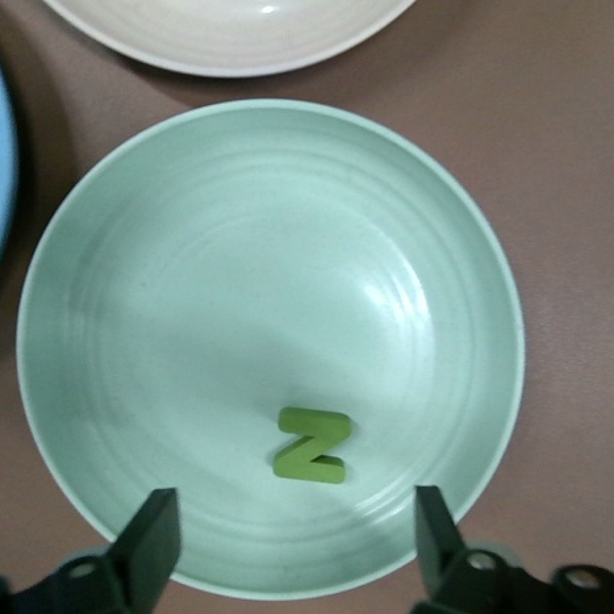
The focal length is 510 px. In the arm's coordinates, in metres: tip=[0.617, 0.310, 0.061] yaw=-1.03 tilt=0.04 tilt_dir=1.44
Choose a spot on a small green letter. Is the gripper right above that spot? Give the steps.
Small green letter: at (303, 460)
Where the gripper would land: (307, 445)
Gap right in the image ~ -0.002 m
Gap up in the image ~ -0.007 m
Image right, in the arm's axes = (cos(yaw), sin(yaw)) = (cos(-1.03), sin(-1.03)) = (0.515, -0.857)
Image up, in the arm's axes = (-sin(yaw), cos(yaw)) = (0.857, 0.515)
Move = gap right * image right + gap up * image up = -0.002 * (0.515, -0.857) + (-0.007) * (0.857, 0.515) = (-0.007, -0.002) m
Goal = tip + move = (0.617, 0.310) + (-0.007, -0.002) = (0.610, 0.308) m
Distance to move = sqrt((-0.007)**2 + (-0.002)**2) = 0.007 m
Lined up (within 0.02 m)? 0.007 < 0.02, so yes
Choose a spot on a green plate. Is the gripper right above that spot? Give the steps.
Green plate: at (264, 257)
Where the gripper would land: (307, 445)
Gap right in the image ~ -0.017 m
Gap up in the image ~ 0.080 m
Image right, in the arm's axes = (cos(yaw), sin(yaw)) = (cos(-1.03), sin(-1.03)) = (0.515, -0.857)
Image up, in the arm's axes = (-sin(yaw), cos(yaw)) = (0.857, 0.515)
Move = gap right * image right + gap up * image up = -0.017 * (0.515, -0.857) + 0.080 * (0.857, 0.515) = (0.060, 0.056) m
Goal = tip + move = (0.617, 0.310) + (0.060, 0.056) = (0.677, 0.366) m
Distance to move = sqrt(0.060**2 + 0.056**2) = 0.082 m
Lined up (within 0.02 m)? 0.082 >= 0.02, so no
